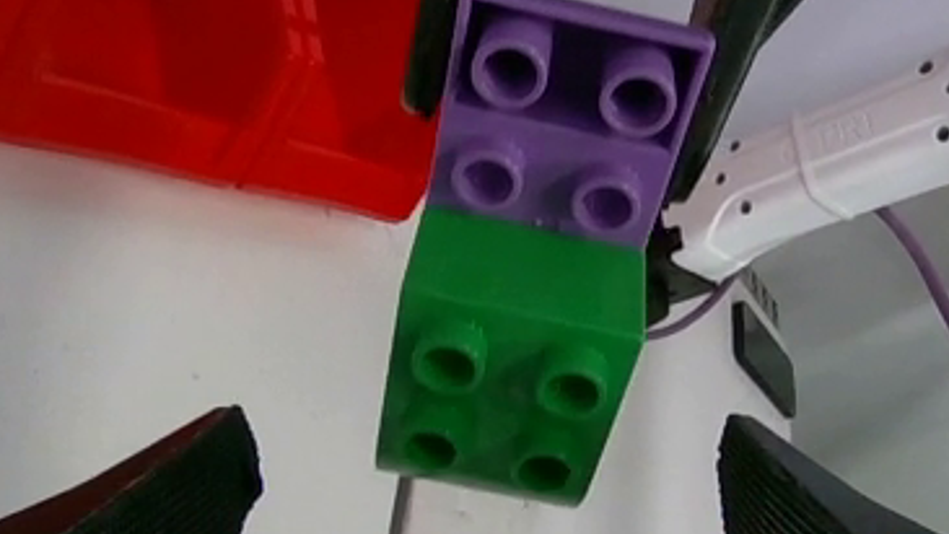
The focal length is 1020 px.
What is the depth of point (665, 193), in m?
0.14
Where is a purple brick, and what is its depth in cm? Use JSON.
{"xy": [566, 97], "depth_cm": 12.9}
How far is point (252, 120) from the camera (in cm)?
43.1
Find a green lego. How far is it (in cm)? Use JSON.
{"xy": [519, 317], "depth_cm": 12.3}
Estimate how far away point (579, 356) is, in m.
0.12
